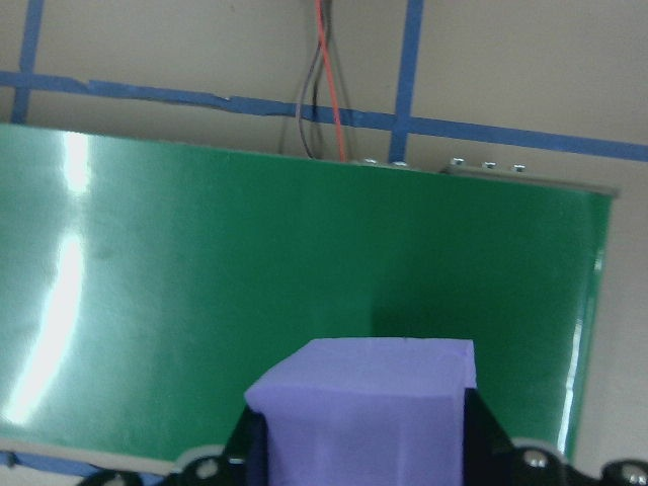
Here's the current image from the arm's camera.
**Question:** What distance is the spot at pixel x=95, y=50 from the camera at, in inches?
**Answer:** roughly 11.6 inches

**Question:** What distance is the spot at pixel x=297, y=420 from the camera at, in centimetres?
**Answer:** roughly 13.0 centimetres

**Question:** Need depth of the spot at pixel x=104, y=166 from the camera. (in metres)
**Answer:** roughly 0.221 metres

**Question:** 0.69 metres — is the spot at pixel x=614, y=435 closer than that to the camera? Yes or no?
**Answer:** yes

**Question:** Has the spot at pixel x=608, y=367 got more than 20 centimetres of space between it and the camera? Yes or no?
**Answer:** yes

